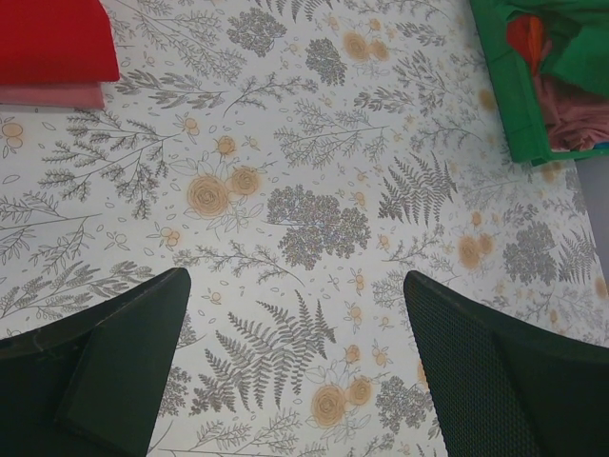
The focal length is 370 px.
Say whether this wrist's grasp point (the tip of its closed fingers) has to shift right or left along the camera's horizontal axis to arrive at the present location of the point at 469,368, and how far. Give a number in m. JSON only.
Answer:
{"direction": "right", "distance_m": 0.044}

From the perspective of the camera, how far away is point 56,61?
26.3cm

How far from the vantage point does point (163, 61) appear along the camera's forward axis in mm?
349

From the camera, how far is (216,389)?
12.69 inches

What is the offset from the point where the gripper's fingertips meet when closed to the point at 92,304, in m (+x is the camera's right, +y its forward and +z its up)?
(-0.158, 0.139, -0.038)

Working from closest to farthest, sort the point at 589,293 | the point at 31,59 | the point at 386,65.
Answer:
the point at 31,59, the point at 386,65, the point at 589,293

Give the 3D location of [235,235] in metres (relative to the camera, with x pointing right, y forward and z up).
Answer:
(-0.058, 0.355, -0.003)

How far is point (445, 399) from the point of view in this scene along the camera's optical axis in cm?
10.6

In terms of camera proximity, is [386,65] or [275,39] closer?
[275,39]

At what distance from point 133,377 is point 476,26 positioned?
0.734 meters

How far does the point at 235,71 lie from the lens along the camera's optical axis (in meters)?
0.385

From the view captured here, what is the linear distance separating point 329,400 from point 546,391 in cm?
34.1

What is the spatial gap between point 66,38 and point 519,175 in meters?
0.633

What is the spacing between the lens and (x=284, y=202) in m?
0.387

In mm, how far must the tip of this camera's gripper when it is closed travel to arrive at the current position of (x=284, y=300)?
224

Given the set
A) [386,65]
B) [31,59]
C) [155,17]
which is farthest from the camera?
[386,65]

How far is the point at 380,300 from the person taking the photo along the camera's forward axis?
42.5 cm

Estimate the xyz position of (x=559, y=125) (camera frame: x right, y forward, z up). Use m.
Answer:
(0.411, 0.576, 0.167)

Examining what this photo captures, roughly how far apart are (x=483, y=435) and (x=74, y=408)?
9.0 centimetres

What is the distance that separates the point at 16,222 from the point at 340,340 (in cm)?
30.4

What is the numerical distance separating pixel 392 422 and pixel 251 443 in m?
0.165

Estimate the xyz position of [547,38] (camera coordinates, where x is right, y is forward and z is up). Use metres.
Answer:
(0.364, 0.535, 0.280)

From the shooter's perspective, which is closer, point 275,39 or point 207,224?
point 207,224

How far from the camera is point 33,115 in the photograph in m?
0.291

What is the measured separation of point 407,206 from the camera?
47.2 cm

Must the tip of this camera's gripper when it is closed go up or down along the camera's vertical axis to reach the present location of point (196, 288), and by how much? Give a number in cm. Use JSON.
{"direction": "down", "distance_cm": 3.2}

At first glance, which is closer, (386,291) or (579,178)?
(386,291)
